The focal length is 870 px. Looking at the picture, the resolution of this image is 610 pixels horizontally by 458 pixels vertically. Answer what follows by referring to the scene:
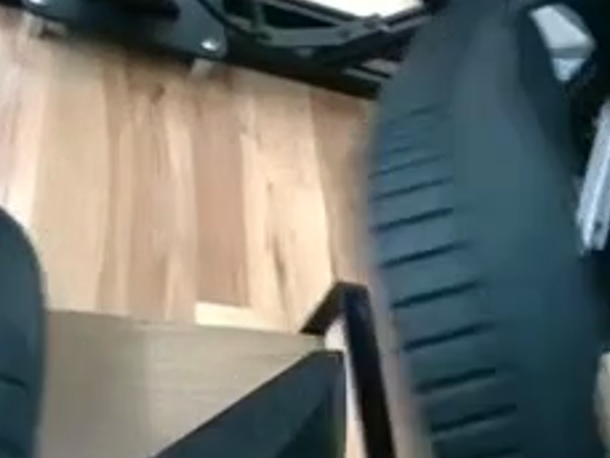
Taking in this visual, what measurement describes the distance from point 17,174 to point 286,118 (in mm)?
191

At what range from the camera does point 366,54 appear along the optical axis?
0.659 m

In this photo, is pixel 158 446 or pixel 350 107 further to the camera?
pixel 350 107

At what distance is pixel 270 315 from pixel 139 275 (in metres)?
0.076

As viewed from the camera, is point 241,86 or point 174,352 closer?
point 174,352

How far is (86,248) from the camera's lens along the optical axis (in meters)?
0.496

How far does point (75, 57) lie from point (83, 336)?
0.325 metres

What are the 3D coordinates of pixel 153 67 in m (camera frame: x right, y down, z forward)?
(-0.097, -0.107, 0.603)

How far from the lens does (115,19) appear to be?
1.928ft

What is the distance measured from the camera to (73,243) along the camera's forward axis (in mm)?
495

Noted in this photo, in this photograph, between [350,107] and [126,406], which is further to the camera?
[350,107]

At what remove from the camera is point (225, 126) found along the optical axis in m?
0.595

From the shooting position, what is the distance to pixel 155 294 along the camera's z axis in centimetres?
49.4

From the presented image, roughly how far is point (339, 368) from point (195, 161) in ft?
1.551

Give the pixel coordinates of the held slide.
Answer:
[523,267]

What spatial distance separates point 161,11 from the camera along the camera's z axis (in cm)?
60.7

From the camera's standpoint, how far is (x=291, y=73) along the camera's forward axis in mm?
651

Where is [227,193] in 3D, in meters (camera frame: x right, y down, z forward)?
(-0.046, -0.022, 0.560)
